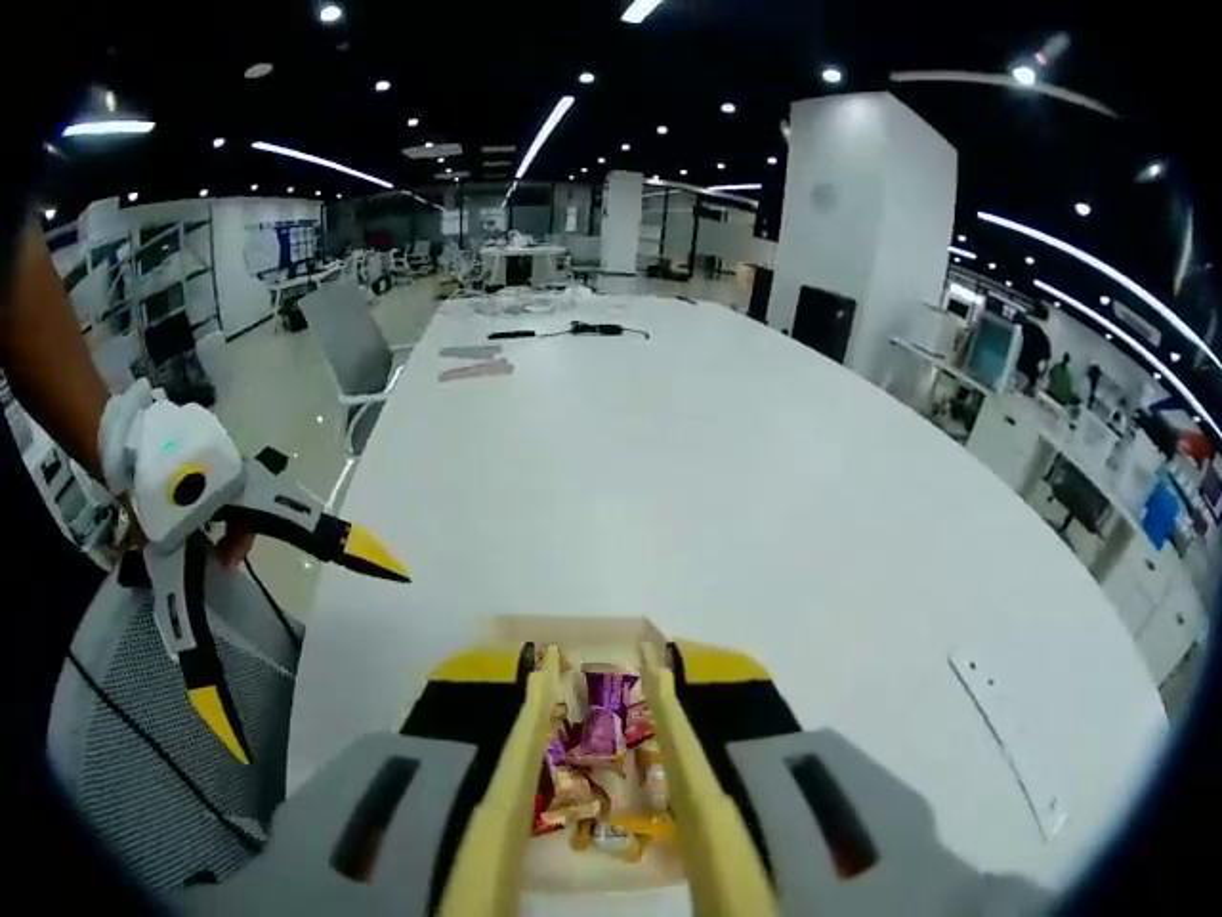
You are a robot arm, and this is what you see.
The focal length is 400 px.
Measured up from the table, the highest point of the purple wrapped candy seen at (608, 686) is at 0.03 meters.
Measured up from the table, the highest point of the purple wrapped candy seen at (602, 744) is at 0.03 meters.
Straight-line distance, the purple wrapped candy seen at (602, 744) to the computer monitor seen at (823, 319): 2.79 meters.
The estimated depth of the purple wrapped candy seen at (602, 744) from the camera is 0.20 meters.
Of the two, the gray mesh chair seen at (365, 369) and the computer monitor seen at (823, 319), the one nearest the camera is the gray mesh chair.
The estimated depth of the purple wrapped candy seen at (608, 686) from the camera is 0.23 meters.
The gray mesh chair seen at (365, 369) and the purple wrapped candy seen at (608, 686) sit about 1.37 meters from each other.
